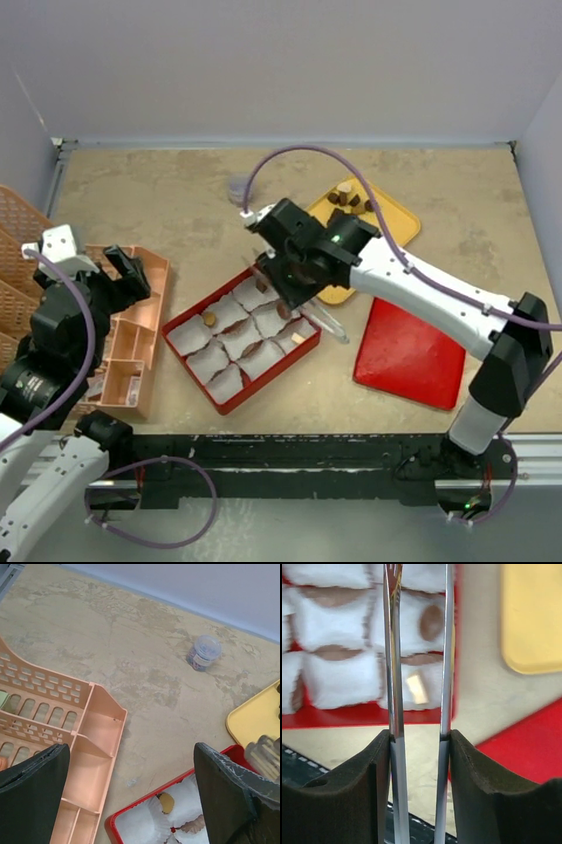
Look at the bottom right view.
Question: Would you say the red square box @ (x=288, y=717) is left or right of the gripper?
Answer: left

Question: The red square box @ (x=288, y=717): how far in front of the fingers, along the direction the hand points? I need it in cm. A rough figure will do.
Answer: 9 cm

